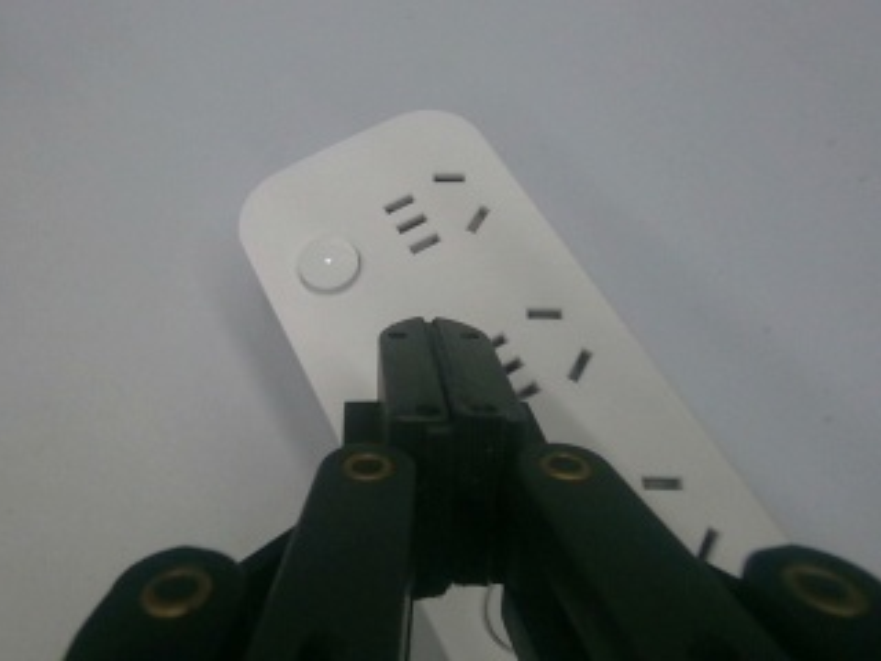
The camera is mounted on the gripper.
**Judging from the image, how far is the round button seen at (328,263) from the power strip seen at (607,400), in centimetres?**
6.7 centimetres

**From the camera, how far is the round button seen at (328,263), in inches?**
Somewhere near 5.4 inches.

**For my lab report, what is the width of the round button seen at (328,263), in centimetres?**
Close to 1.4 centimetres.

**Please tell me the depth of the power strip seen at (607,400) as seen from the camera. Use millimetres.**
It's 122 millimetres away.

